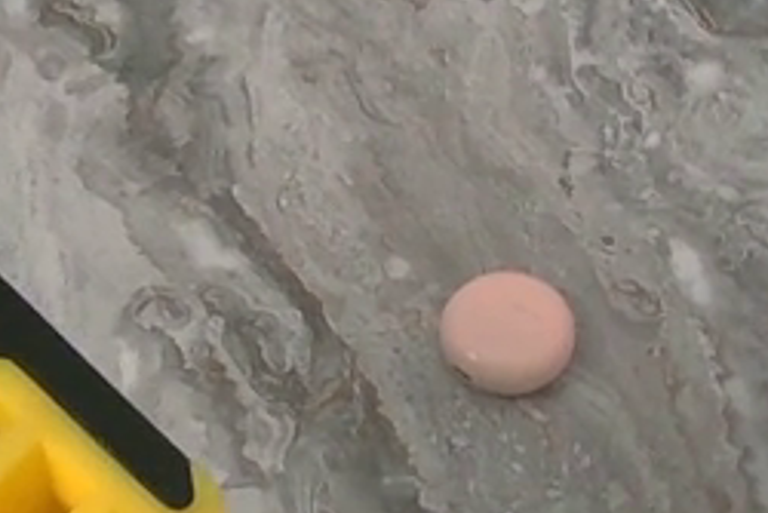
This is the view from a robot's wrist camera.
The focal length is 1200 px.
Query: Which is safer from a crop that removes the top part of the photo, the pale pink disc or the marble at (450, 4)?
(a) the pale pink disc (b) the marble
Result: a
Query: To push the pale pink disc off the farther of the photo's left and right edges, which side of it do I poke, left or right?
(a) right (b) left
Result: a
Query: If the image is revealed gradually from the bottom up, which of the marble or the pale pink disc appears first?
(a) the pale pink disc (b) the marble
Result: a
